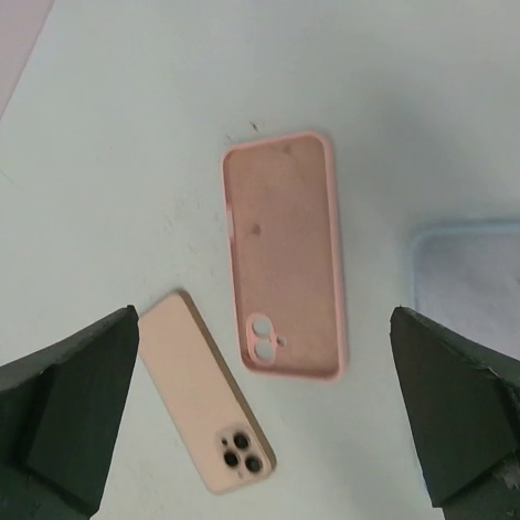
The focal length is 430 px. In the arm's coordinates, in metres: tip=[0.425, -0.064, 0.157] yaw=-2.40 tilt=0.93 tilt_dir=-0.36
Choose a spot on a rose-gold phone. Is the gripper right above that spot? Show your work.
Rose-gold phone: pixel (224, 441)
Going straight down, the gripper lands at: (381, 278)
Gap right in the image ≈ -0.122 m
Gap up in the image ≈ -0.134 m
Image right, in the arm's axes = (cos(yaw), sin(yaw)) = (cos(-2.40), sin(-2.40)) = (-0.737, -0.675)
Image up, in the arm's axes = (-sin(yaw), cos(yaw)) = (0.675, -0.737)
Move = gap right * image right + gap up * image up = -0.122 * (-0.737, -0.675) + (-0.134) * (0.675, -0.737) = (-0.001, 0.181) m
Target = tip + move = (0.425, -0.064) + (-0.001, 0.181) = (0.424, 0.117) m
Distance to move = sqrt((-0.001)^2 + 0.181^2) = 0.181 m
Lined up (within 0.02 m)? 0.181 >= 0.02, so no
